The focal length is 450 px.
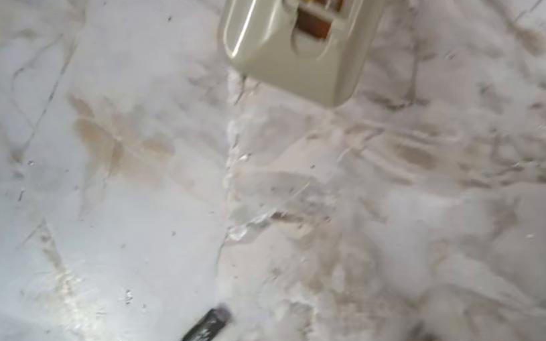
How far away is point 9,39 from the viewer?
0.260 m

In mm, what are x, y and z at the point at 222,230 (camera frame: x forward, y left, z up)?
(230, 22, -28)

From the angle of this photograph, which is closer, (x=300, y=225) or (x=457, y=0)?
(x=300, y=225)

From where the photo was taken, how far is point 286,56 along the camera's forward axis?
145mm

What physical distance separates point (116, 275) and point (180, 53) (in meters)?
0.110

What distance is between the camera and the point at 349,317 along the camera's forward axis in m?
0.215

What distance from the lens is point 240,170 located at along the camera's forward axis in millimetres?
236

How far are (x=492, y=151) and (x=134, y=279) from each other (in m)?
0.192

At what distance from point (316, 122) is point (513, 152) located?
0.358 ft

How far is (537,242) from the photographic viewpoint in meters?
0.217

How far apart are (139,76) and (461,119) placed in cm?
17.2

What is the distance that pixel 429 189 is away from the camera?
0.227m

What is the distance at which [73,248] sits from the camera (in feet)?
0.762

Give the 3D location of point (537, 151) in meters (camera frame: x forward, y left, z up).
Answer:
(0.228, -0.147, 0.010)

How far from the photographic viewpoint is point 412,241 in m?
0.222

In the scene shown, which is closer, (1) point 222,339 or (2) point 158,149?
(1) point 222,339

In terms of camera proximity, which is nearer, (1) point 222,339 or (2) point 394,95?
(1) point 222,339

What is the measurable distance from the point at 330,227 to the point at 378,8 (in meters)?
0.110

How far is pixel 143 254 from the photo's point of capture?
0.752 ft

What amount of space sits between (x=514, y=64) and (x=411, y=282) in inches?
5.21

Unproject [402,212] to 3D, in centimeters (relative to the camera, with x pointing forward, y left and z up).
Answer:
(22.5, -6.8, -2.1)
